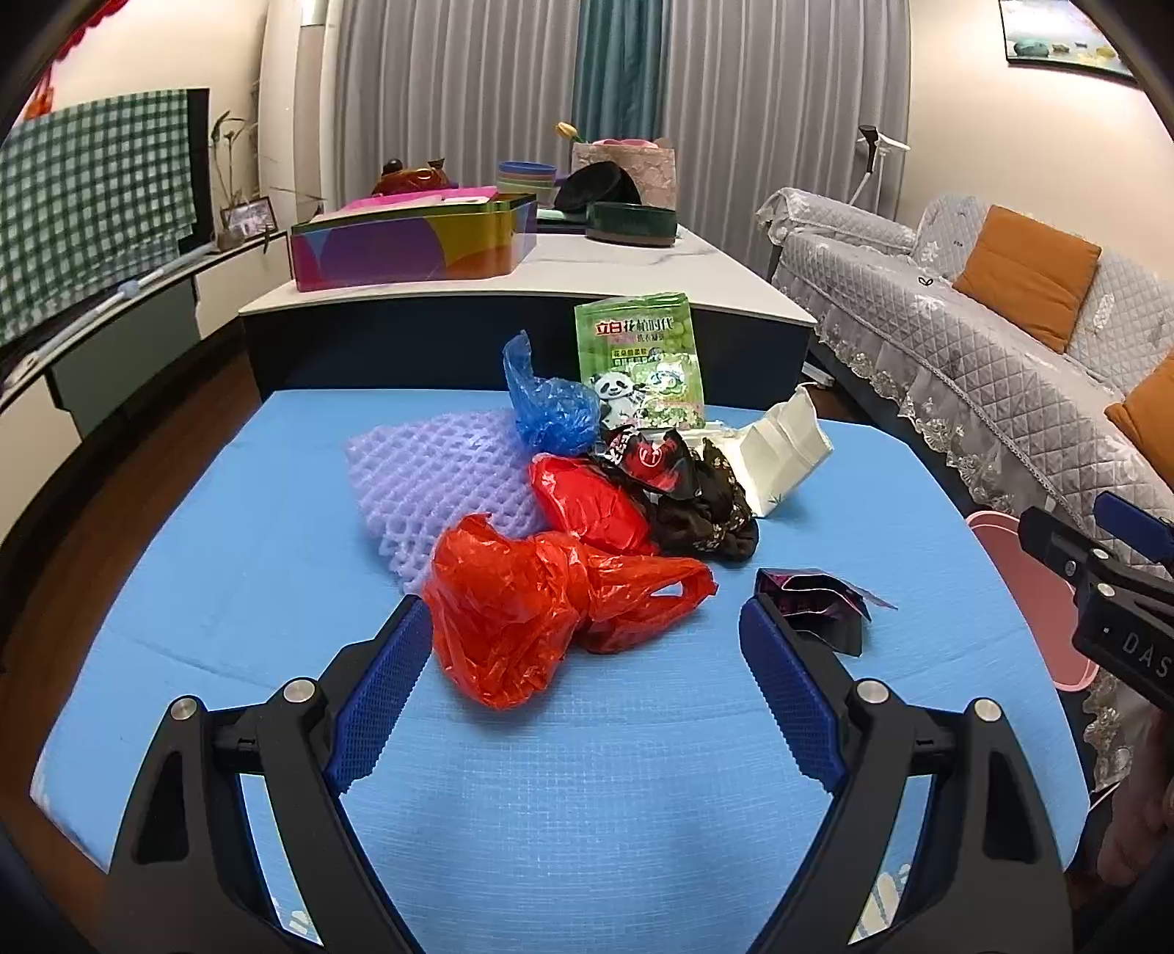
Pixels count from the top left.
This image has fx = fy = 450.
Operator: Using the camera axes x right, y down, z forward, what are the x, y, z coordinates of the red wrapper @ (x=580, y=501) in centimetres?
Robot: (-0.4, 1.3, 24.7)
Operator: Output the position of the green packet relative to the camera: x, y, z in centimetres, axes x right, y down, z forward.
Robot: (4.2, -10.7, 36.4)
